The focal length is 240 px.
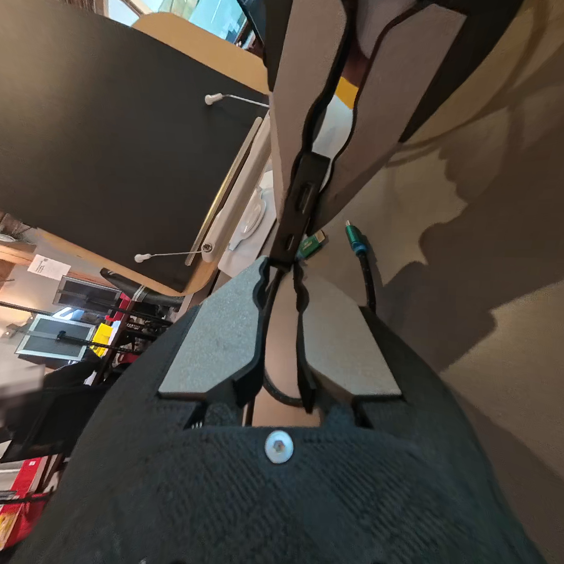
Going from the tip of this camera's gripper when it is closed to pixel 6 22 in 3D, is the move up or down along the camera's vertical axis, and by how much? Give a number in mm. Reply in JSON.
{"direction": "up", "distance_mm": 339}

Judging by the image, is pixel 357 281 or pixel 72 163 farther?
pixel 72 163

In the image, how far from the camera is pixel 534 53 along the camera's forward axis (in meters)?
0.170

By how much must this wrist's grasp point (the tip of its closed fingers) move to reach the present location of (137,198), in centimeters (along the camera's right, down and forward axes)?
(-18.4, -9.2, 14.9)

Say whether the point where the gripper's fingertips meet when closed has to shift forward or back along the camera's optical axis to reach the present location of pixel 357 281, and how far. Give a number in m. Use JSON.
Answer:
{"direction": "forward", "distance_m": 0.060}

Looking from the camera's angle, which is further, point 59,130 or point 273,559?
point 59,130

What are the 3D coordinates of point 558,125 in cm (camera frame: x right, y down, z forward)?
(16.6, -9.4, 14.2)

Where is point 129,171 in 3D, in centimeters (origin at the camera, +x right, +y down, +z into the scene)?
(-19.5, -14.1, 30.3)

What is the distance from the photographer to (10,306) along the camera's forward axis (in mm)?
2633

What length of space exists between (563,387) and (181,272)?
325mm

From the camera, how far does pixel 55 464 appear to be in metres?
1.742

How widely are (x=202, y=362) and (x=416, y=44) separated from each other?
13.9 cm

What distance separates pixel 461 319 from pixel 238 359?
14.0 cm

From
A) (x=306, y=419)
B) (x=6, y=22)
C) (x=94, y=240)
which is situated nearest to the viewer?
(x=306, y=419)

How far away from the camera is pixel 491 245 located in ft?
0.476

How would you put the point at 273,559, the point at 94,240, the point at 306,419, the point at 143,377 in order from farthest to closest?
the point at 94,240 > the point at 306,419 > the point at 143,377 > the point at 273,559

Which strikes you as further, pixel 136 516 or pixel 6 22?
pixel 6 22

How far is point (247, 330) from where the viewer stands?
8.4 cm

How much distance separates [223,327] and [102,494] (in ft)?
0.161

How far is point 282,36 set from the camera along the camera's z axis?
0.334 feet

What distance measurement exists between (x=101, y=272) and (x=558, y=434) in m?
1.892

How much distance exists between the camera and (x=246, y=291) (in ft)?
0.336

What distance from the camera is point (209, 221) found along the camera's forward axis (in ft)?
0.991

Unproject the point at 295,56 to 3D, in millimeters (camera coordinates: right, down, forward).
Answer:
(6, -98, 104)

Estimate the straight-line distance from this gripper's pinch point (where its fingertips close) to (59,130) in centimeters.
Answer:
37.1

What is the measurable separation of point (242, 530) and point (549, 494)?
137 millimetres

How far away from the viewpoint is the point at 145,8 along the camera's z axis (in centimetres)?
425.4
